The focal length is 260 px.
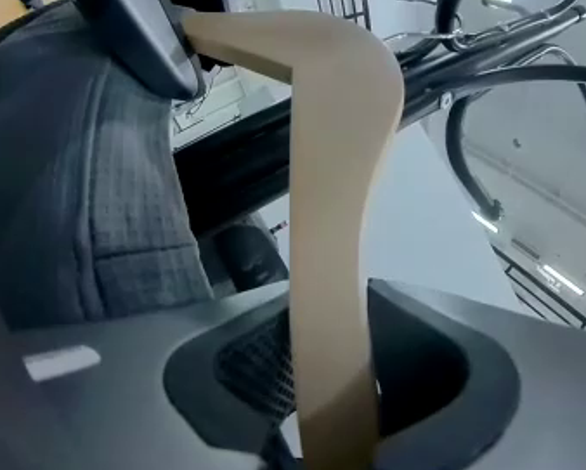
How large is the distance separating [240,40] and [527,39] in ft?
0.861

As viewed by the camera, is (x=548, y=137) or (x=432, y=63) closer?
(x=432, y=63)

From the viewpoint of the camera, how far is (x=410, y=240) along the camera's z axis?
87.21 inches

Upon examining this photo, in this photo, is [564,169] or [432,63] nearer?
[432,63]

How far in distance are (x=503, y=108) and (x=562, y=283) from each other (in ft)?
12.855

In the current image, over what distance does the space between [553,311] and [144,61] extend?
4723mm

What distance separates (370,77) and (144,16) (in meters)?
0.103

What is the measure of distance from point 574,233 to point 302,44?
20.817ft

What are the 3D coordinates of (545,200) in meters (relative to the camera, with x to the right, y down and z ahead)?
(4.910, -0.339, 3.708)

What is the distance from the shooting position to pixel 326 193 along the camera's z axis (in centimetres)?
9.2

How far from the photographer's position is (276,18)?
101 millimetres

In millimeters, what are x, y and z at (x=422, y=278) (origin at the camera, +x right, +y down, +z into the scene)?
(1040, 406, 2056)

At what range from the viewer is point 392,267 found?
2138mm

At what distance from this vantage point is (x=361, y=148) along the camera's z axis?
0.295 feet

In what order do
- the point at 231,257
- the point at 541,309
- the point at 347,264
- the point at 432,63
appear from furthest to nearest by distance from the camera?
the point at 541,309 > the point at 231,257 > the point at 432,63 > the point at 347,264

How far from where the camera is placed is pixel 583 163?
2.666m

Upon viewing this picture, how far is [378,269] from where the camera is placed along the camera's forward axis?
215.7cm

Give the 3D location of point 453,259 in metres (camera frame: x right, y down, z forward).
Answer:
(1.375, 0.283, 2.078)

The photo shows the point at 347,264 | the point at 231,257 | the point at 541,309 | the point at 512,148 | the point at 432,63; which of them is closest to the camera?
the point at 347,264

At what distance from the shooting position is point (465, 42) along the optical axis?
124 millimetres

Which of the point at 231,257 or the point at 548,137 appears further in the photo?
the point at 548,137

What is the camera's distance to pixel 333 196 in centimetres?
9.1

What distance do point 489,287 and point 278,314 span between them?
2.496 meters
